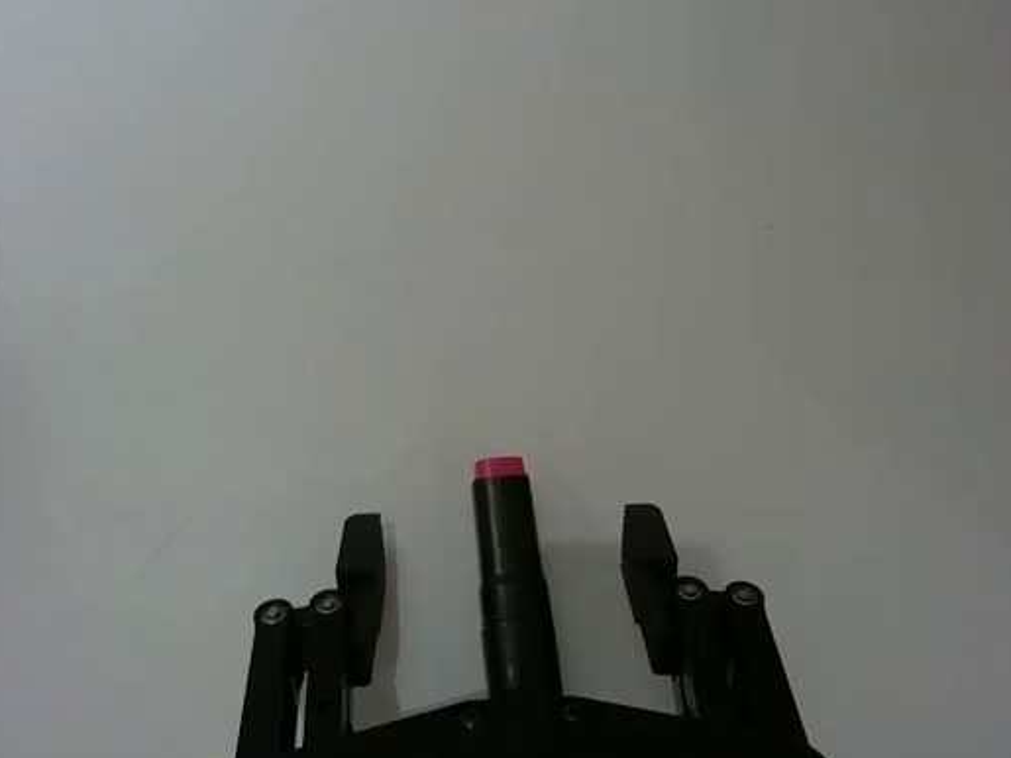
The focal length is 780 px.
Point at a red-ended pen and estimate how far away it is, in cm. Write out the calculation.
Pixel: (519, 635)
Opposite edges: (480, 582), (545, 575)
Size in pixels = sqrt((545 - 480)^2 + (582 - 575)^2) = 65 px
Physical size: about 1.3 cm
Distance from the camera = focal length * physical size / size in pixels = 780 * 1.3 / 65 = 15.6 cm
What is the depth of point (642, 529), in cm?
16.2
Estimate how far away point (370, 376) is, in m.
0.213
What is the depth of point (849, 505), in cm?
21.4
